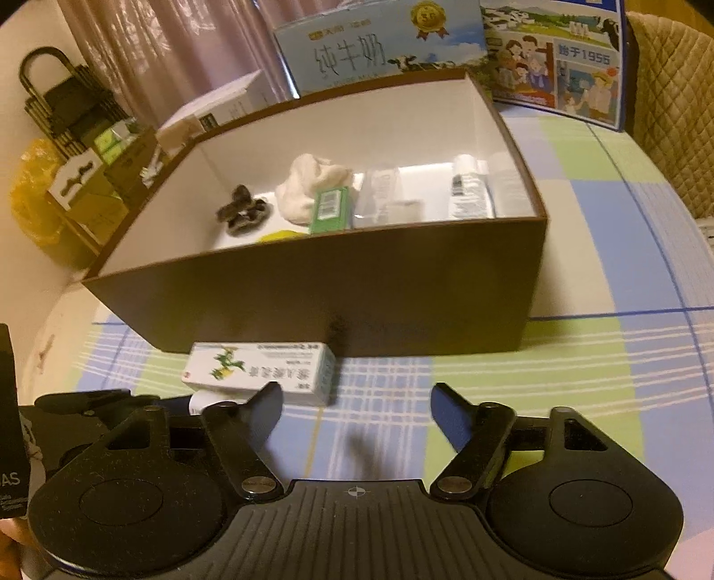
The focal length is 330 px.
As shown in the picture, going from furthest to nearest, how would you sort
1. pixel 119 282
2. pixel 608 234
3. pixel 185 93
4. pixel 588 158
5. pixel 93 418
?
1. pixel 185 93
2. pixel 588 158
3. pixel 608 234
4. pixel 119 282
5. pixel 93 418

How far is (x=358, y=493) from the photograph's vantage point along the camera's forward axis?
0.186ft

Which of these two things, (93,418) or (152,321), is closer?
(93,418)

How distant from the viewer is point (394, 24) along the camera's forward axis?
0.31 m

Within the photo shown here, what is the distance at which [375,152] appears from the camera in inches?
13.98

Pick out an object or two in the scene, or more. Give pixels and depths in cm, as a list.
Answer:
- green packet [330,209]: 26.4 cm
- box [312,290]: 18.2 cm
- white bottle [469,191]: 28.7 cm

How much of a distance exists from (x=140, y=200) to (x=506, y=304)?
1.144 feet

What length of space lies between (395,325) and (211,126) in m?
0.45

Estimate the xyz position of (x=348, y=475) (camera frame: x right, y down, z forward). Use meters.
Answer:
(-0.005, 0.106, 0.195)

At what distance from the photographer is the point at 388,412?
0.21m

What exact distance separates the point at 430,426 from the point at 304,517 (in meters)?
0.17

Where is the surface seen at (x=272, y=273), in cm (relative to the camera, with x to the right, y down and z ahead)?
(-4.5, -1.9, 17.5)

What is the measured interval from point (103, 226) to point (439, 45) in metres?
1.25

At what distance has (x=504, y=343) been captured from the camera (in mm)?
203

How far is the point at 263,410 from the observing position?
0.359 ft

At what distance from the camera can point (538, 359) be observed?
0.665ft

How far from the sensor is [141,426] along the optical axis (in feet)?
0.24

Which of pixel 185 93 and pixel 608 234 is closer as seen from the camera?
pixel 608 234
